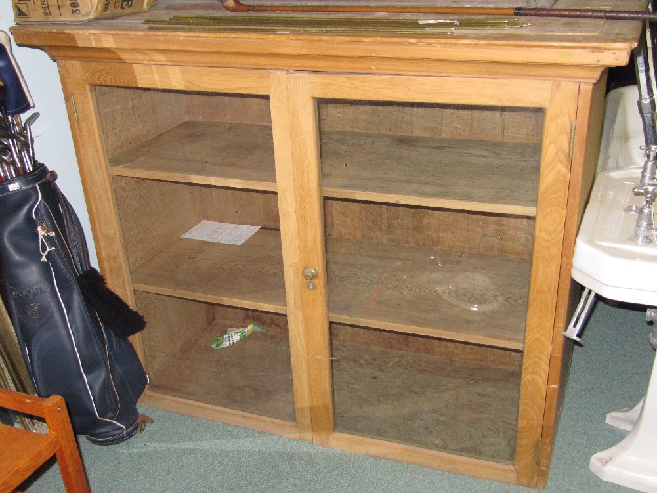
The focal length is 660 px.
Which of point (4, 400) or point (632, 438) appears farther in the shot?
point (632, 438)

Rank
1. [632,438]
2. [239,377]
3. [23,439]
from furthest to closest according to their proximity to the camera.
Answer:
[239,377] > [632,438] > [23,439]

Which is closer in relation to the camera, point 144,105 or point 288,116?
point 288,116

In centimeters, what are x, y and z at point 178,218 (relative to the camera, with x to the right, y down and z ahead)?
(-47, -9, 205)

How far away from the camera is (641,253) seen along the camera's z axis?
53.4 inches

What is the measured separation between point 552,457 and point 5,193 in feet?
5.11

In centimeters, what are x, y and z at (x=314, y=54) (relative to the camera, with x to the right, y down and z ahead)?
(-3, -39, 132)

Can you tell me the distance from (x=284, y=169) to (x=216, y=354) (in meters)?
0.91

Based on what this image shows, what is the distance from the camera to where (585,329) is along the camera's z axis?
2326 millimetres

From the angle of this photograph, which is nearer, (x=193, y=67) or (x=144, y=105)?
(x=193, y=67)

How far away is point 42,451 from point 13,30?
0.96 meters

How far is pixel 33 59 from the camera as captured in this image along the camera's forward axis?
1726 millimetres

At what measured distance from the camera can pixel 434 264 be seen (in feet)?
5.92

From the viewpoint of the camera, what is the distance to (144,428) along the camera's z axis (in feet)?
6.39

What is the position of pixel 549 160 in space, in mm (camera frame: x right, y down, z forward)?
(436, -170, 1300)

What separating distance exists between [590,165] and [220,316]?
1.38m

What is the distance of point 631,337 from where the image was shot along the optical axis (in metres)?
2.28

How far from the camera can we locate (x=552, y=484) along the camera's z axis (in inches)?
67.2

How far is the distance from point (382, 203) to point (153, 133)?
2.22 feet

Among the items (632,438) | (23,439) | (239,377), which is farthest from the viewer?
(239,377)

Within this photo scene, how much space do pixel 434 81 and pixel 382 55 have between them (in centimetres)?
12

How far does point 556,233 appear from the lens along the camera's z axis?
1.37 m

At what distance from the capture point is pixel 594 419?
1.92 meters
